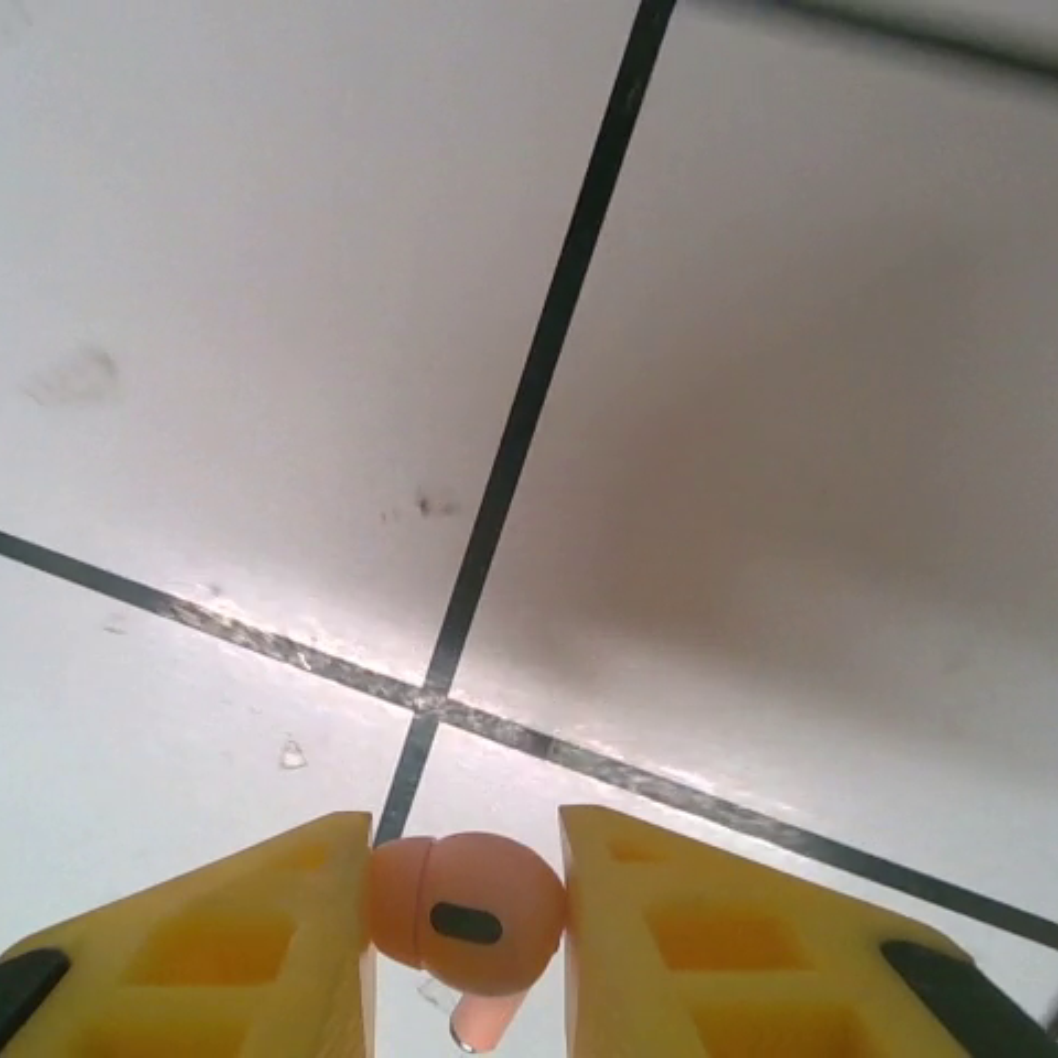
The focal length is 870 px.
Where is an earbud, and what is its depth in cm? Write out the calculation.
Pixel: (463, 904)
Edge pixels: (406, 838), (529, 985)
Size in pixels = sqrt((529 - 406)^2 + (985 - 838)^2) = 192 px
Actual size ≈ 1.7 cm
Depth = focal length * actual size / size in pixels = 870 * 1.7 / 192 = 7.7 cm
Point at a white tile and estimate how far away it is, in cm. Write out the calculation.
Pixel: (823, 571)
Edge pixels: (783, 816), (1019, 93)
Size in pixels = sqrt((1019 - 783)^2 + (816 - 93)^2) = 761 px
Actual size ≈ 9.5 cm
Depth = focal length * actual size / size in pixels = 870 * 9.5 / 761 = 10.9 cm
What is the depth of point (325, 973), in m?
0.061
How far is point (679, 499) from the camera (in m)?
0.116
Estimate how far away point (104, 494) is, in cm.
13.3
